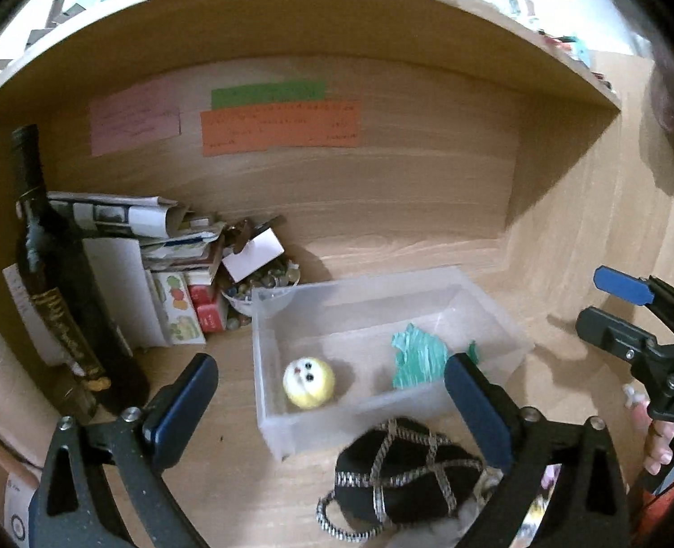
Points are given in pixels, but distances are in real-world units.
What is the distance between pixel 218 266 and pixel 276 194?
0.419ft

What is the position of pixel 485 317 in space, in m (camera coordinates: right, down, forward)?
(0.170, 0.049, 0.282)

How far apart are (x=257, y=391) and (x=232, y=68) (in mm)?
358

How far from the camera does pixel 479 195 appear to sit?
43.7 centimetres

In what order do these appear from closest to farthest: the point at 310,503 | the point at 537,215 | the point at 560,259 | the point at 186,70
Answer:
1. the point at 310,503
2. the point at 186,70
3. the point at 560,259
4. the point at 537,215

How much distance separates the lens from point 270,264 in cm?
35.2

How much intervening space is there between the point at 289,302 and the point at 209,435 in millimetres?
167

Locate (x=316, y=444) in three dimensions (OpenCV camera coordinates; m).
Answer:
(-0.016, 0.142, 0.200)

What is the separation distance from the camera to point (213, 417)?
0.746ft

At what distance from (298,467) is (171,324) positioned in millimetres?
224

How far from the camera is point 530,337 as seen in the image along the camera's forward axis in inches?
12.76

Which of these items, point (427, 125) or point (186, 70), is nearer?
point (186, 70)

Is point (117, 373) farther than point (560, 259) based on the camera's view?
No

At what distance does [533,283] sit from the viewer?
421 millimetres

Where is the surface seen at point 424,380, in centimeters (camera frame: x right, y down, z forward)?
(8.9, 10.7, 25.5)

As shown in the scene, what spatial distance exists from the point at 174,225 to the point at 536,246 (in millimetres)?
561

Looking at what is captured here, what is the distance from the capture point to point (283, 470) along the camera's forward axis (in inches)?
7.43

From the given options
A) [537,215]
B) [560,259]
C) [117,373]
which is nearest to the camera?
[117,373]

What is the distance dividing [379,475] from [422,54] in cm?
41.4

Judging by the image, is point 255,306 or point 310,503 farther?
point 255,306

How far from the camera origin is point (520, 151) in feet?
1.299

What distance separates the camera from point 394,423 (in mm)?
193

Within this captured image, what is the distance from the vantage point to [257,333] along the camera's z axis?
0.230 meters
